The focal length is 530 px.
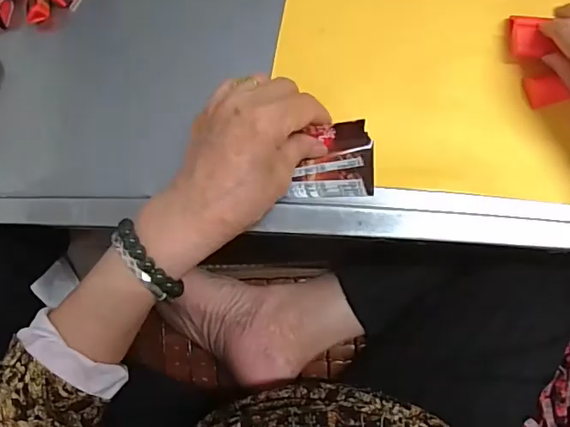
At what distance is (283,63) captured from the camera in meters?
0.387

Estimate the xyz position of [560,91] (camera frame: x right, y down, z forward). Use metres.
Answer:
(0.195, -0.095, 0.345)

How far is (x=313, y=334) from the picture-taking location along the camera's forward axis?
48.3 cm

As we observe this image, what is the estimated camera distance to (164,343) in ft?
1.784

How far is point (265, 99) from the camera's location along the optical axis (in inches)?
11.90

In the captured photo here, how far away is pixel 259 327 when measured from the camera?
0.478 metres

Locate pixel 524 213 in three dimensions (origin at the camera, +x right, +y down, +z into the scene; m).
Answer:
(0.168, -0.002, 0.349)

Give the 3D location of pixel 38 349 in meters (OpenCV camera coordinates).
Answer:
(-0.147, 0.069, 0.276)

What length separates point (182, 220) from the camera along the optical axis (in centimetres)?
29.7

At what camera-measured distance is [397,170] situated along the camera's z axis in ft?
1.213

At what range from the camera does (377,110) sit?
14.84 inches

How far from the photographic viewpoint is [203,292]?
19.53 inches
